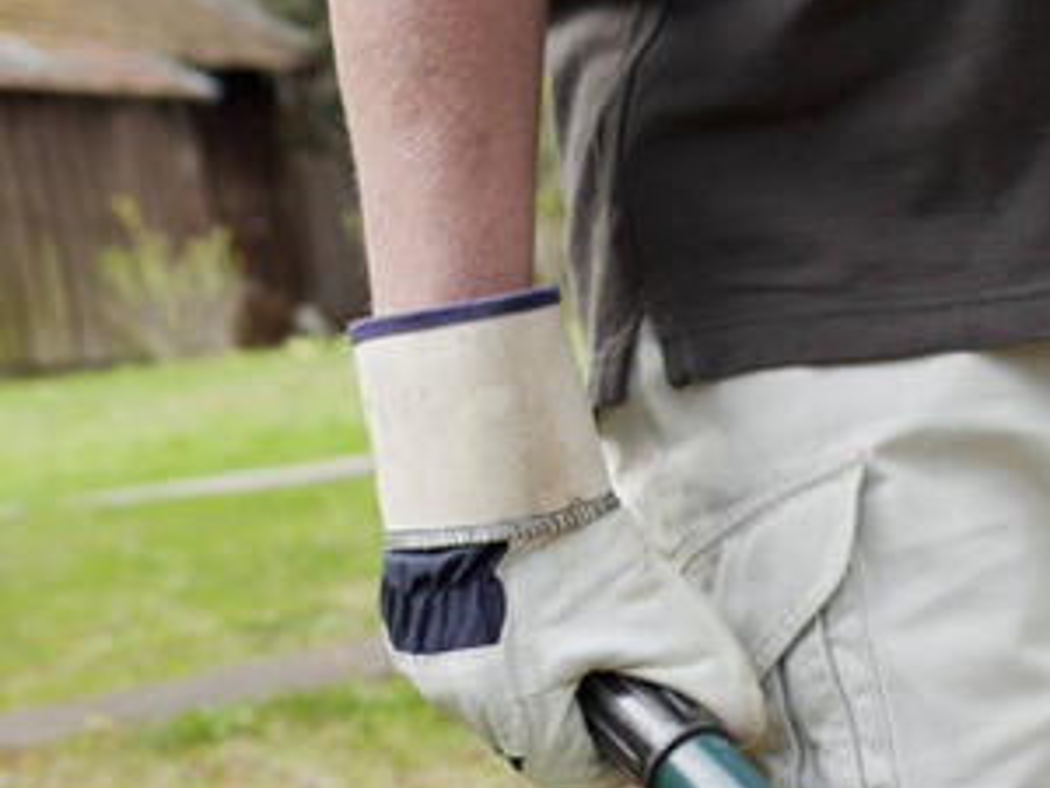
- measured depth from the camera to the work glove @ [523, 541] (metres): 1.47
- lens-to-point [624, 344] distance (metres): 1.59
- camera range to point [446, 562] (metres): 1.47
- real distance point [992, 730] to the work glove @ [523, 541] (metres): 0.20
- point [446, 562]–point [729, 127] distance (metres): 0.23
